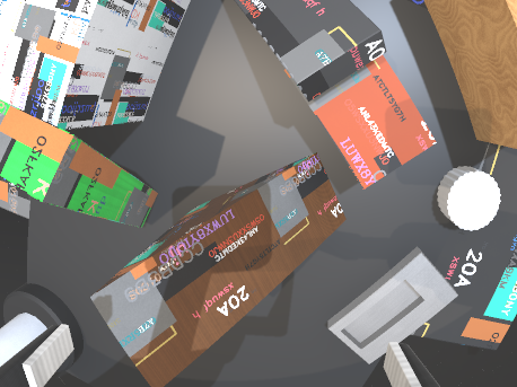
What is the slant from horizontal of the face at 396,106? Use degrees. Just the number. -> 0
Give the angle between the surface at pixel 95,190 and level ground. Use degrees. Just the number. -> 90
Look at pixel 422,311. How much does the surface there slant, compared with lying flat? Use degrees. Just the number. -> 1
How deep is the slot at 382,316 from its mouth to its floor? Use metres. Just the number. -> 0.008
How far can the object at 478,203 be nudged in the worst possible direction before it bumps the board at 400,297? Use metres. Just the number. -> 0.028
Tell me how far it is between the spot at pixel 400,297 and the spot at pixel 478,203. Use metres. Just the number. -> 0.084
